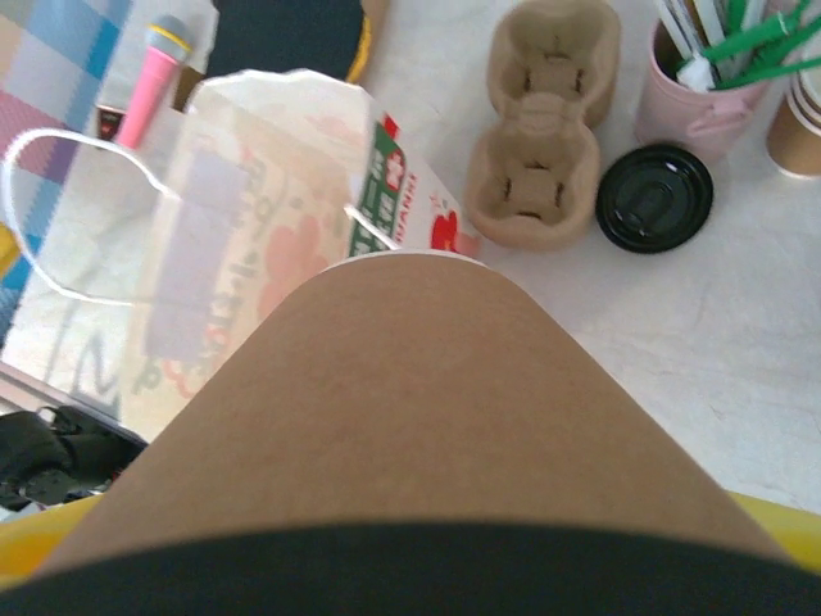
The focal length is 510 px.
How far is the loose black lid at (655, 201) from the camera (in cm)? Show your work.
Real size: about 8.8 cm
Endpoints: (630, 151), (677, 245)
Size in pixels = sqrt((677 - 630)^2 + (245 - 151)^2) = 105 px
Distance from the camera = focal length * real size / size in pixels = 510 * 8.8 / 105 = 42.7 cm
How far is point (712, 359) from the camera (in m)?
0.425
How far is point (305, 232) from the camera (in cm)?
41.3
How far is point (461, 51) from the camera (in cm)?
54.7
